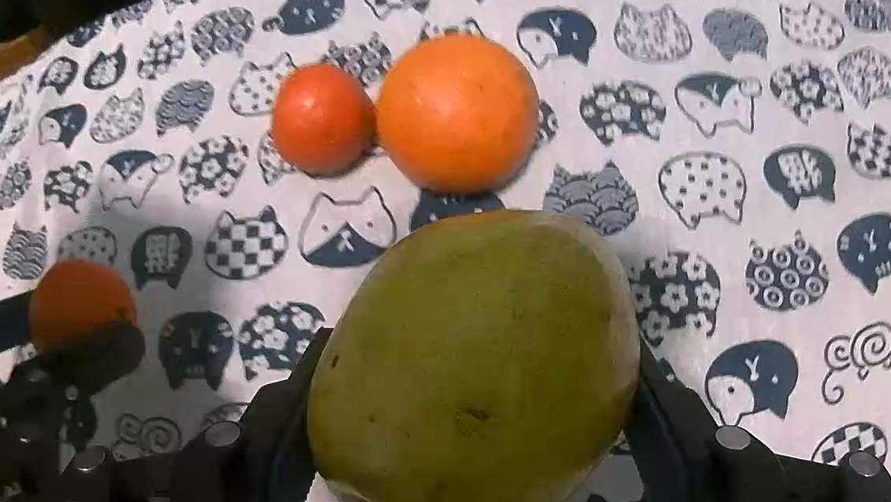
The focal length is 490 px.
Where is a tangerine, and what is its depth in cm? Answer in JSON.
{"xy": [456, 114], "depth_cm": 16.7}
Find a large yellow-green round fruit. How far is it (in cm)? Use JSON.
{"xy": [479, 371], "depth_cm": 6.8}
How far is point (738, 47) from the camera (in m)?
0.221
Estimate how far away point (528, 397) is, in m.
0.068
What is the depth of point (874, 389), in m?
0.144
